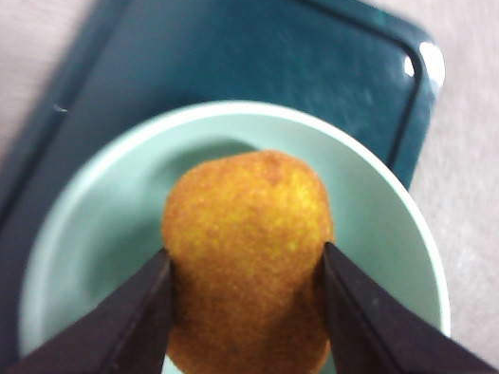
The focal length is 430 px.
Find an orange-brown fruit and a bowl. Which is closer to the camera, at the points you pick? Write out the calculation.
Orange-brown fruit: at (247, 225), depth ≈ 10.3 cm
Bowl: at (100, 232), depth ≈ 14.6 cm
Compare the depths: 10.3 < 14.6
Closer: orange-brown fruit
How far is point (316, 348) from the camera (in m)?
0.108
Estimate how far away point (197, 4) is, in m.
0.209
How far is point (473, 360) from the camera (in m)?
0.070
